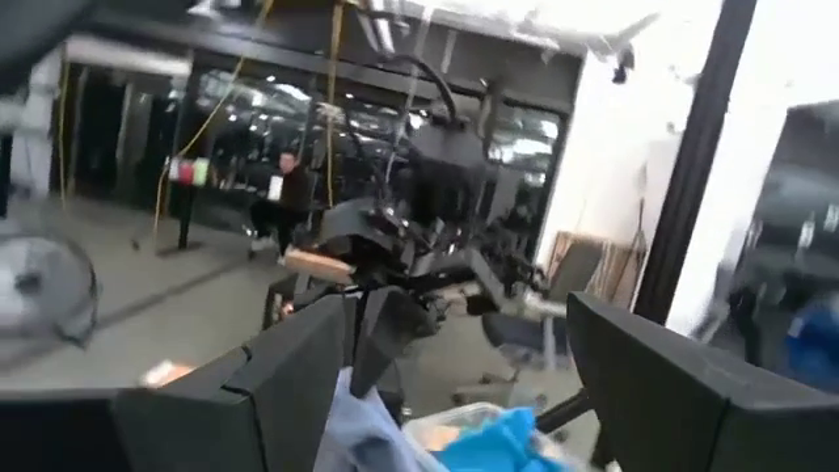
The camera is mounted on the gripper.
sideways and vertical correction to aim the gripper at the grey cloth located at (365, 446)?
Left 51 mm, down 185 mm.

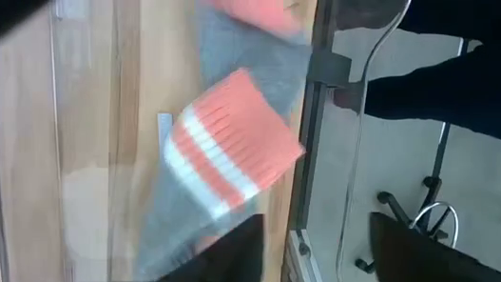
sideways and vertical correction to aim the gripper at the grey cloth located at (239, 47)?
Left 50 mm, up 66 mm.

